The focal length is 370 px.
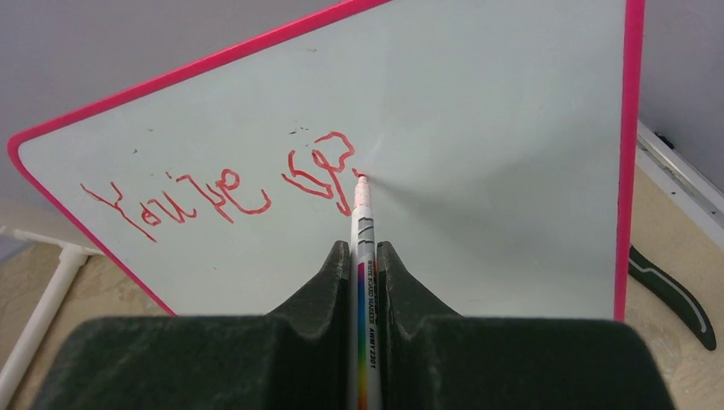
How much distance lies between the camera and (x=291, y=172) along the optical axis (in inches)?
8.06

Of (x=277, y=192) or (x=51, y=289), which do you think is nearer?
(x=277, y=192)

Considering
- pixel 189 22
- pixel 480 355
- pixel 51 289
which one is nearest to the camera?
pixel 480 355

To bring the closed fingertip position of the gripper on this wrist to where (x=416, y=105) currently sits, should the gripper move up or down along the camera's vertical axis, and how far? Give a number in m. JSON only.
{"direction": "up", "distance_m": 0.074}

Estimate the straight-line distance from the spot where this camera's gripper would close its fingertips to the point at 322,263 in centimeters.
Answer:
10.3

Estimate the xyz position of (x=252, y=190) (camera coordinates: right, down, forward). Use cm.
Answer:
(-6.9, -1.1, 21.8)

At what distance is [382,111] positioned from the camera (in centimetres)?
17.3

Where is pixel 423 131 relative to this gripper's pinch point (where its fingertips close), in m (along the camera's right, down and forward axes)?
(0.027, -0.063, 0.028)

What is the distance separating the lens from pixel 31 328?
1.717ft

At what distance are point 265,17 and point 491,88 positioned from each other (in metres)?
0.482

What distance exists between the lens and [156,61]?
529 millimetres

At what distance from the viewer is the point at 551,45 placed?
14.3 cm

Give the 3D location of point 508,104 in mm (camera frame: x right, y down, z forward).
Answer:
(60, -46, 160)

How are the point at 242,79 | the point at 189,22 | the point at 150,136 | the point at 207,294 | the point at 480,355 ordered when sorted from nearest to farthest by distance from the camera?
the point at 480,355
the point at 242,79
the point at 150,136
the point at 207,294
the point at 189,22

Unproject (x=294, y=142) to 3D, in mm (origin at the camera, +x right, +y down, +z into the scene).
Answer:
(-39, -35, 192)

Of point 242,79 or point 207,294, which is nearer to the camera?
point 242,79

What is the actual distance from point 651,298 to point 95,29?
2.230ft

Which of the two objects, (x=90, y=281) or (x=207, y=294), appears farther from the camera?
(x=90, y=281)

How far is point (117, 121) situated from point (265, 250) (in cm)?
11.3

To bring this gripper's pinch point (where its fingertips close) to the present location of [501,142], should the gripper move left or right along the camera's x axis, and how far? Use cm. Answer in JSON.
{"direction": "right", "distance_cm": 6.3}

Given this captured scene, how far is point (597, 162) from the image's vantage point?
16.9 centimetres

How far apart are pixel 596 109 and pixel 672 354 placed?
231 mm

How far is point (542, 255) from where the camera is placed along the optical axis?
0.689 ft

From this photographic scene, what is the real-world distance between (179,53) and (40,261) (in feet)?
1.430

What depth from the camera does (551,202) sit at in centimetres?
18.7

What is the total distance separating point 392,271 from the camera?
113 mm

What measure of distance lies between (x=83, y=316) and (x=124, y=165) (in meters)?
0.444
